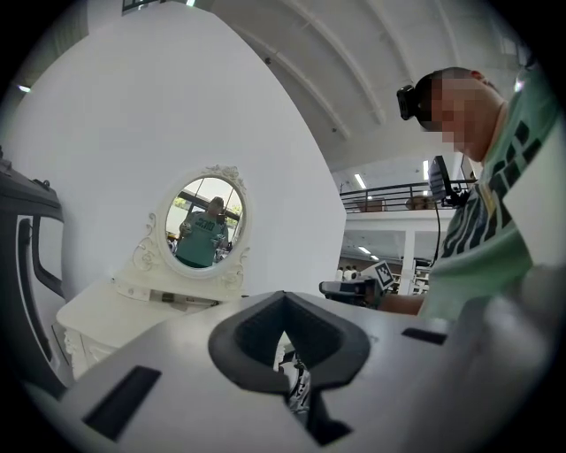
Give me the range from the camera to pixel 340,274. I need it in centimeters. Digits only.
558.6
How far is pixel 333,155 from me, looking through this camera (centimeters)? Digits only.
485.1
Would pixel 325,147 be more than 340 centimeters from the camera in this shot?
yes
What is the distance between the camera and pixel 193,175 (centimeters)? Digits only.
64.5
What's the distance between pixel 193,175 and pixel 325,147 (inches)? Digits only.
224.0
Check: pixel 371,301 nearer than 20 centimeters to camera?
no
